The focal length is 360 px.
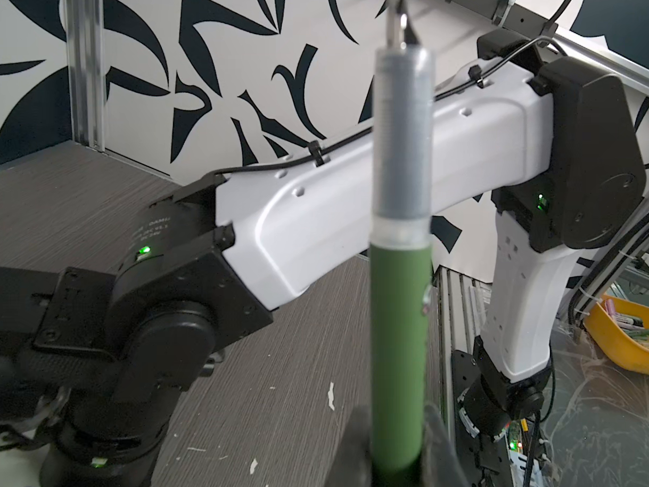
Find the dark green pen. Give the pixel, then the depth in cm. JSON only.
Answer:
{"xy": [398, 340], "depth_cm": 6.3}

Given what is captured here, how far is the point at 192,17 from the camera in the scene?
623 mm

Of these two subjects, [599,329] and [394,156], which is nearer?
[394,156]

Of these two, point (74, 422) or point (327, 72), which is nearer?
point (74, 422)

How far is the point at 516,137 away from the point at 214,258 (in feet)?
0.544

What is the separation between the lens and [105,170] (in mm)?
691

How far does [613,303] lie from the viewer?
0.696 metres

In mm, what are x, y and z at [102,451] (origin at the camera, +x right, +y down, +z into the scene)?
(-119, 107, 232)

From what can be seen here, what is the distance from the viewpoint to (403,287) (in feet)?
0.198

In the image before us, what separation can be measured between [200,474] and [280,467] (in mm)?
73

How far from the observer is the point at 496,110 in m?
0.171

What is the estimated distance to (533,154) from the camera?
0.188 meters

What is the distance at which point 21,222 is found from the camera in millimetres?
557

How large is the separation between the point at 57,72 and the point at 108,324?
2.228 ft

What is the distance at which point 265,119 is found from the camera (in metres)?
0.674

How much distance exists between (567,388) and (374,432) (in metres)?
0.662

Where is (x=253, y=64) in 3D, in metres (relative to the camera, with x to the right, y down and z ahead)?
(-0.115, -0.289, 0.632)
